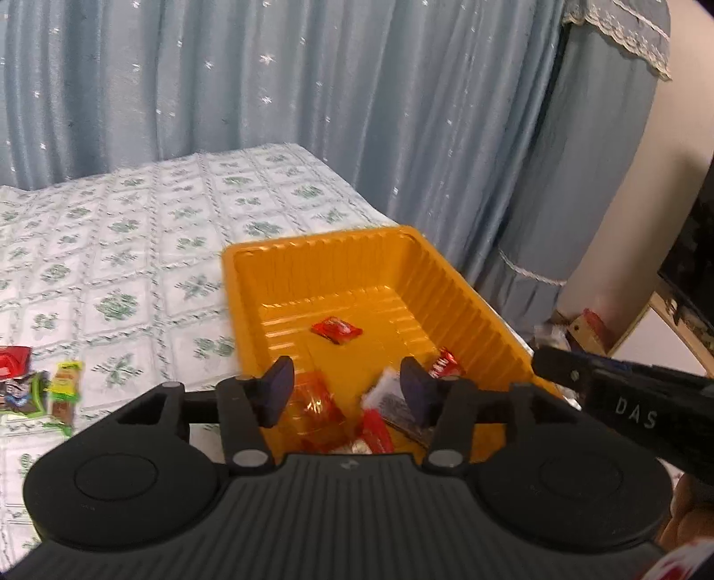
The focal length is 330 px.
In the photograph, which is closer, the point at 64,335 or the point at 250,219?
the point at 64,335

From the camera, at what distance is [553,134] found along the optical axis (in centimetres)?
91.1

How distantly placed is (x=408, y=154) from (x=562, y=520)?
96.2cm

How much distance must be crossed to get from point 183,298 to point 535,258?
1.212m

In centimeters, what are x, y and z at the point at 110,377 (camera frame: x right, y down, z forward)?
(-21.5, 8.6, 23.7)

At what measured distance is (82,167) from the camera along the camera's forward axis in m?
0.570

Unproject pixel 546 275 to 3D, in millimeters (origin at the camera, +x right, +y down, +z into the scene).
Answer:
(798, -27, 1173)

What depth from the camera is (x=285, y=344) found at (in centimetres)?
30.2

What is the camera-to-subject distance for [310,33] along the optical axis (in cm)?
60.3

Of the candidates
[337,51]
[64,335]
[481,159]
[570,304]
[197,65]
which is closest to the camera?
[64,335]

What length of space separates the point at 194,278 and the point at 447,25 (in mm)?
952

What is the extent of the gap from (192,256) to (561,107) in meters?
1.169

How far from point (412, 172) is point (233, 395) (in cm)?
111.1

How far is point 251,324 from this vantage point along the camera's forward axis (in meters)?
0.253

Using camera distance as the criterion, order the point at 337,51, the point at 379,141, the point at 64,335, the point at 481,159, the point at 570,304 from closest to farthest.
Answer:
the point at 64,335, the point at 337,51, the point at 379,141, the point at 481,159, the point at 570,304

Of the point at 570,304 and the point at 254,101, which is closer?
the point at 254,101

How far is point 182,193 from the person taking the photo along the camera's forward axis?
495mm

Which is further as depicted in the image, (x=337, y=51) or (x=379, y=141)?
(x=379, y=141)

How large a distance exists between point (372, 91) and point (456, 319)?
76.5cm

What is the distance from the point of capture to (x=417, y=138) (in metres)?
0.989

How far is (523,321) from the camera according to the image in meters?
1.320

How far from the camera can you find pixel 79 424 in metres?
0.193

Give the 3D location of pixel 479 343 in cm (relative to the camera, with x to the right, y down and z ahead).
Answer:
(11.7, 5.5, 27.8)
